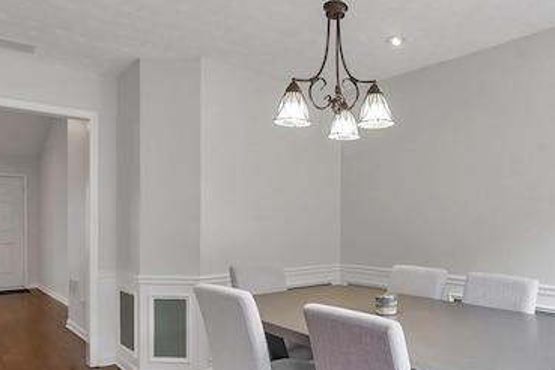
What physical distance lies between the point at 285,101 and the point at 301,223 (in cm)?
223

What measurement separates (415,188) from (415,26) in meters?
1.32

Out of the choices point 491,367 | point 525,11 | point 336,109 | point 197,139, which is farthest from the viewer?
point 197,139

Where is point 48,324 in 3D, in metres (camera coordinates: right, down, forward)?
(-2.63, 1.65, 5.63)

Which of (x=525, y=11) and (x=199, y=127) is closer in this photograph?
(x=525, y=11)

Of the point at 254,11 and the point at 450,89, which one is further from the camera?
the point at 450,89

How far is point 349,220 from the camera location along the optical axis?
4306 millimetres

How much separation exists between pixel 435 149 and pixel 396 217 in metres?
0.68

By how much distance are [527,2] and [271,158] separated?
7.53ft

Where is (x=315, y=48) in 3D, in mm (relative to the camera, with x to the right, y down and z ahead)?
(298, -997, 3401)

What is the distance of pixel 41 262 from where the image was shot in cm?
823

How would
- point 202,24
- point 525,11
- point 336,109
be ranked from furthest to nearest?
1. point 202,24
2. point 525,11
3. point 336,109

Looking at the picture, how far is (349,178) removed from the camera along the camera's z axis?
14.3 feet

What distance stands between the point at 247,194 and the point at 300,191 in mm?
557

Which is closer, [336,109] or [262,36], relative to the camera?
[336,109]

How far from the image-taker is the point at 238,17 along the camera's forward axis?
296 centimetres

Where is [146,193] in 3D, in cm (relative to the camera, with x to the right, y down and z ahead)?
(-100, 8, 375)

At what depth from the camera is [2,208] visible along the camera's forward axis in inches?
324

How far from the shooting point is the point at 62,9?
9.81ft

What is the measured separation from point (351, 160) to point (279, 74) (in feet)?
3.42

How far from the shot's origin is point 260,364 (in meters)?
1.92

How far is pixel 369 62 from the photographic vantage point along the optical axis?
363 cm

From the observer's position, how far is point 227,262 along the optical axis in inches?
147
